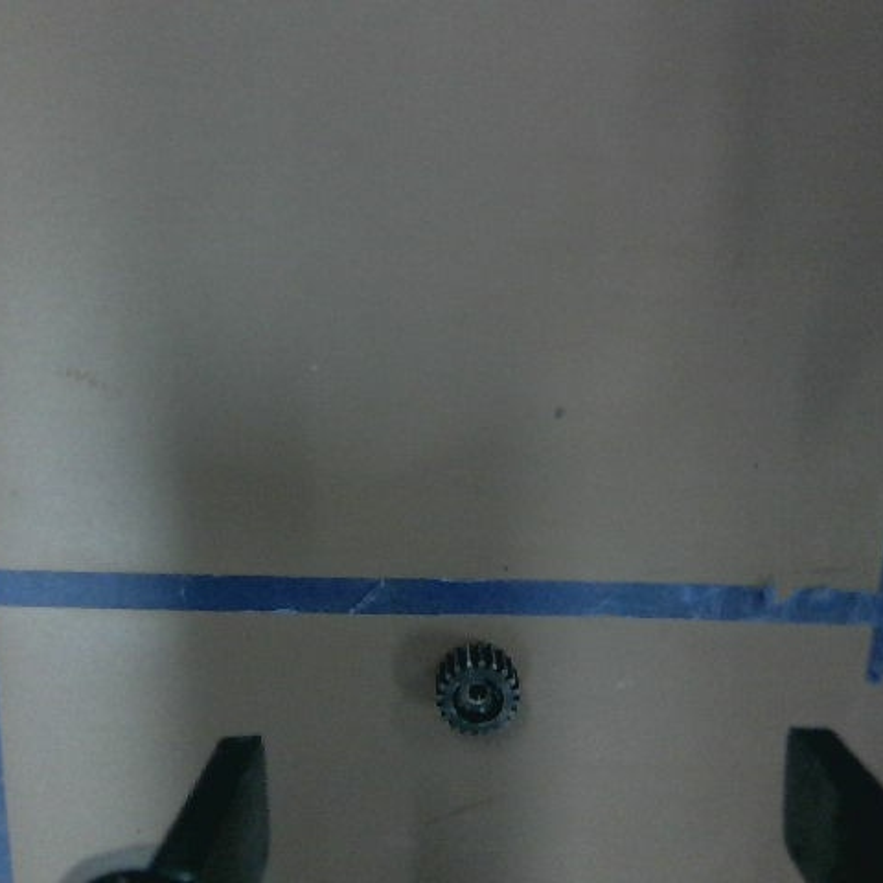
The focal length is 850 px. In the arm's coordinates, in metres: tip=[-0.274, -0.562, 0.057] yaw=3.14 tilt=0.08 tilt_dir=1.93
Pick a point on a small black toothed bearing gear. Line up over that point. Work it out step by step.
Small black toothed bearing gear: pixel (479, 698)
Spot straight below the gripper: (495, 615)
Gap right in the picture ≈ -0.005 m
Gap up in the picture ≈ -0.021 m
Picture right, in the arm's axes = (cos(yaw), sin(yaw)) = (cos(3.14), sin(3.14)) = (-1.000, 0.002)
Picture up, in the arm's axes = (-sin(yaw), cos(yaw)) = (-0.002, -1.000)
Move = gap right × picture right + gap up × picture up = -0.005 × (-1.000, 0.002) + (-0.021) × (-0.002, -1.000) = (0.005, 0.021) m
Goal = tip + move = (-0.274, -0.562) + (0.005, 0.021) = (-0.269, -0.541) m
Distance to move = √(0.005² + 0.021²) = 0.022 m
Already lined up (within 0.02 m)? 0.022 ≥ 0.02, so no
